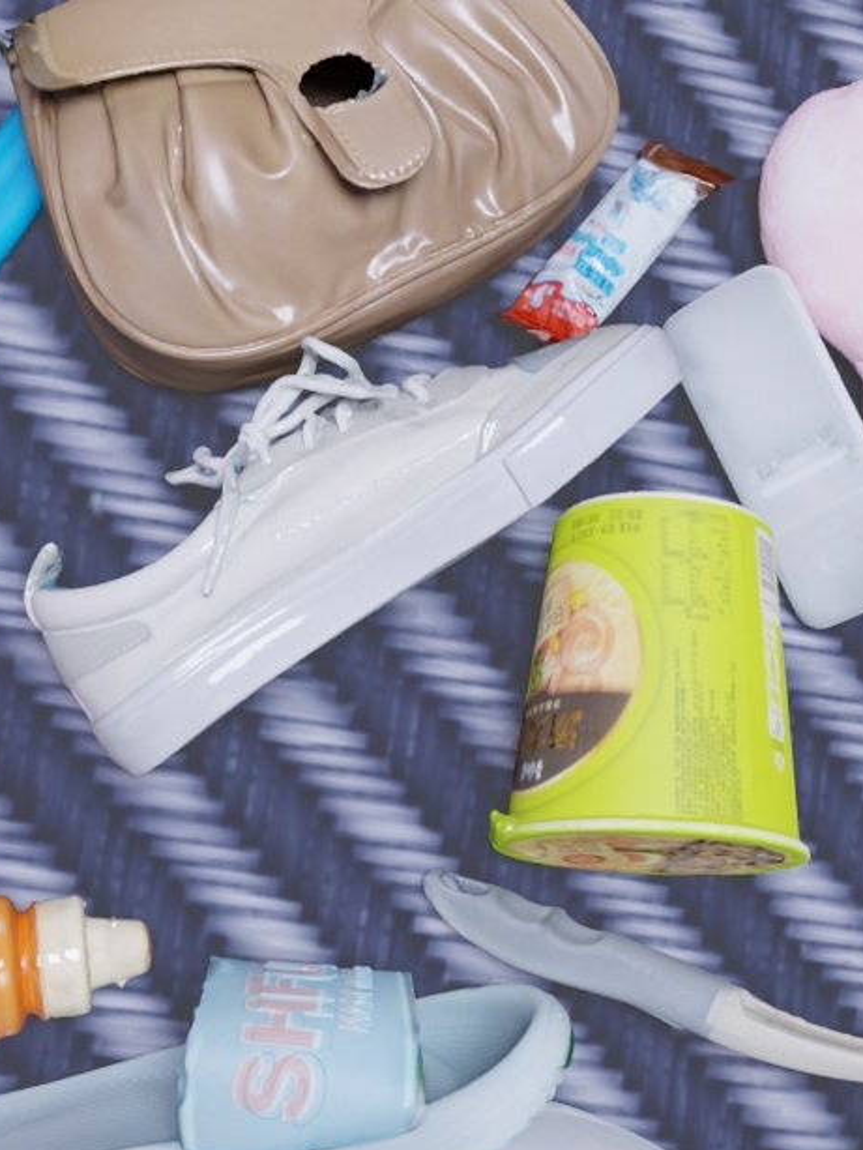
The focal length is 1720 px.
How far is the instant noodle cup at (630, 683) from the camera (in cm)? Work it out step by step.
Edges: (649, 492), (649, 876)
Actual size across the line of sight ≈ 13.7 cm
Size in pixels = 876 − 492 = 384 px
Distance from the camera = focal length × actual size ÷ size in pixels = 1720 × 13.7 ÷ 384 = 61.4 cm
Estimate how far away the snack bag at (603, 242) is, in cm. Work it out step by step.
Edges: (694, 157), (533, 335)
Actual size across the line of sight ≈ 9.1 cm
Size in pixels = √((694 − 533)² + (335 − 157)²) = 240 px
Distance from the camera = focal length × actual size ÷ size in pixels = 1720 × 9.1 ÷ 240 = 65.2 cm
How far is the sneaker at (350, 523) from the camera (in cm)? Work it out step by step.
Edges: (88, 719), (661, 328)
Actual size across the line of sight ≈ 24.2 cm
Size in pixels = √((661 − 88)² + (719 − 328)²) = 694 px
Distance from the camera = focal length × actual size ÷ size in pixels = 1720 × 24.2 ÷ 694 = 60.0 cm
